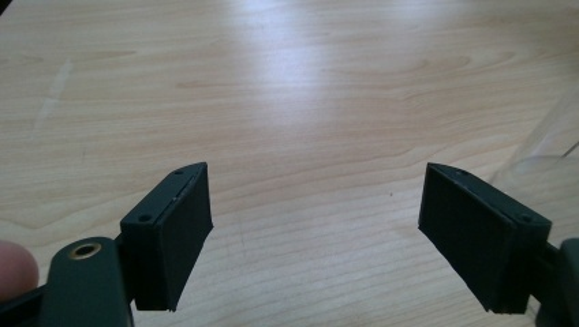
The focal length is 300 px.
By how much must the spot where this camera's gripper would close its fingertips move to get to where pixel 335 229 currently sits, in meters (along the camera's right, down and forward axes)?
(0.014, 0.029, 0.046)

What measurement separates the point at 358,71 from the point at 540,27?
8.92 inches

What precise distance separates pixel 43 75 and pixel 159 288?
24.4 centimetres

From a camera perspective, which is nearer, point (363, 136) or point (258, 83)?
point (363, 136)

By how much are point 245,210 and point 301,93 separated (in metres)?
0.11

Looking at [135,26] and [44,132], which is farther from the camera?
[135,26]

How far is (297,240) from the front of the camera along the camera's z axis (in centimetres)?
15.3

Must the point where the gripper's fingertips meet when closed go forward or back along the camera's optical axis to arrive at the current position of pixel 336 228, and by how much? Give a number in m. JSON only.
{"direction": "forward", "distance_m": 0.046}

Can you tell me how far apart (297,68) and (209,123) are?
0.09 metres

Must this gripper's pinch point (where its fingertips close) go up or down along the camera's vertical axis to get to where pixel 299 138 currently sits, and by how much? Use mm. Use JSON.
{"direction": "up", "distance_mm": 23}

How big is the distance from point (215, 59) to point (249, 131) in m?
0.09

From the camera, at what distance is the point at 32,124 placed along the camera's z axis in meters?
0.19

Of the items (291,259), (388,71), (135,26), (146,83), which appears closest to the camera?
(291,259)

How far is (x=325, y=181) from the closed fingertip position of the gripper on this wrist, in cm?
6.5

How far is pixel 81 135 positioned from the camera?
7.46 inches

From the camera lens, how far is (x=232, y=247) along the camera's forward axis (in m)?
0.15

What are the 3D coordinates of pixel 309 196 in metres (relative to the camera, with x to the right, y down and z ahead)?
(0.012, 0.020, 0.170)

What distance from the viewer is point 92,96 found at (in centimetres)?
21.3

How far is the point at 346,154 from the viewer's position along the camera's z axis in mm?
190

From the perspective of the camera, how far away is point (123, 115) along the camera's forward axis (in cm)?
20.3

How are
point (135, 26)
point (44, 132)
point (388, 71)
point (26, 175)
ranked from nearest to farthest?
point (26, 175)
point (44, 132)
point (388, 71)
point (135, 26)

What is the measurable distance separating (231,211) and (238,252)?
0.077 ft

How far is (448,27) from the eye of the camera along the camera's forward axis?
300mm

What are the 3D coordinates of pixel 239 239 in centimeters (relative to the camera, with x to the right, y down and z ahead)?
(-2.5, 3.9, 15.2)

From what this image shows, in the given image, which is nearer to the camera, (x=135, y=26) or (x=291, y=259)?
(x=291, y=259)

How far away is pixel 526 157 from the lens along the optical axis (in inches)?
7.52

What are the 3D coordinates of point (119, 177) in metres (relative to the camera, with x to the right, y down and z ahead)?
(-0.098, 0.009, 0.171)
